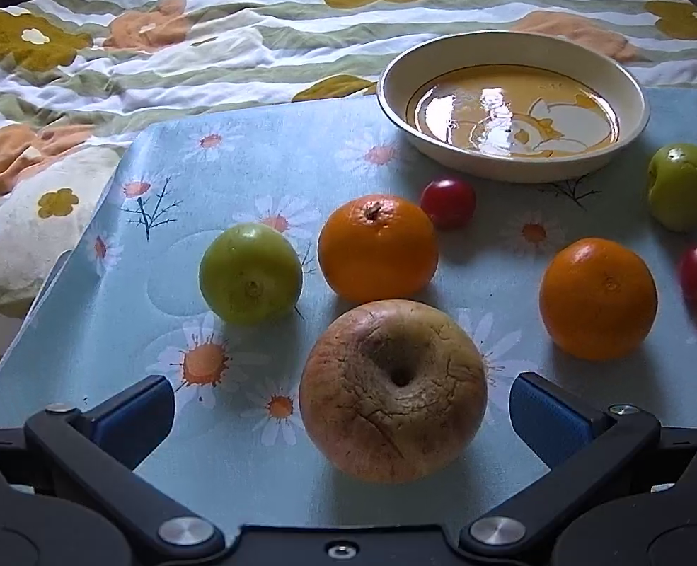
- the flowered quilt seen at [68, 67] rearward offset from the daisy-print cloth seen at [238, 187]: 64.7 centimeters
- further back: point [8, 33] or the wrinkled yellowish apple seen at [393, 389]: point [8, 33]
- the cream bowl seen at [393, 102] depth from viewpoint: 36.8 centimeters
